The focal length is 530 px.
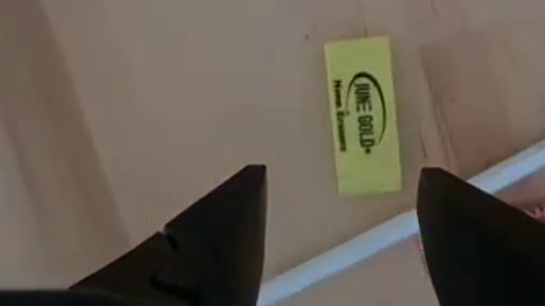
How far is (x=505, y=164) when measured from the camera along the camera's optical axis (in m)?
0.16

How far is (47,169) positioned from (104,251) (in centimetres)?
3.3

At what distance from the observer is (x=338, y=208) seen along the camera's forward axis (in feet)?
0.56

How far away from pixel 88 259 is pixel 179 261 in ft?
0.41

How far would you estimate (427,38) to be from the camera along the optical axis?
161 mm

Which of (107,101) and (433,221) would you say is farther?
(107,101)

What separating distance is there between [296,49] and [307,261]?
2.71 inches

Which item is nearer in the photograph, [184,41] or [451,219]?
[451,219]

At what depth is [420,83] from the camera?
16.3 centimetres

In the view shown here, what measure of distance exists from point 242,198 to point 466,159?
0.10m

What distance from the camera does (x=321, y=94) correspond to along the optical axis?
0.548ft

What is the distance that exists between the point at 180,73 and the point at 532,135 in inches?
4.51

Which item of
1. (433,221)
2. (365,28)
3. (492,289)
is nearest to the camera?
(492,289)

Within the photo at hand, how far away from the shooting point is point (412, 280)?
173 millimetres

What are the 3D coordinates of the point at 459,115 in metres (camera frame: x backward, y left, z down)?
(-0.164, -0.060, -0.012)

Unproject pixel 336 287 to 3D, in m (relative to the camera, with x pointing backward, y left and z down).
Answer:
(-0.175, -0.021, 0.044)

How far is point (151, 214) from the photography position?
0.18 meters

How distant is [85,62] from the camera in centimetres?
17.3

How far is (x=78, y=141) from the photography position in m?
0.18

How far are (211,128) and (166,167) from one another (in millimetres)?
20

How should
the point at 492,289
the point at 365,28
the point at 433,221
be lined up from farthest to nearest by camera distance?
the point at 365,28 > the point at 433,221 > the point at 492,289

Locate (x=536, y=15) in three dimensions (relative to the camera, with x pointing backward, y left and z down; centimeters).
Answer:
(-15.7, -8.3, -4.3)

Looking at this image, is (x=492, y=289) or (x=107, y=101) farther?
(x=107, y=101)
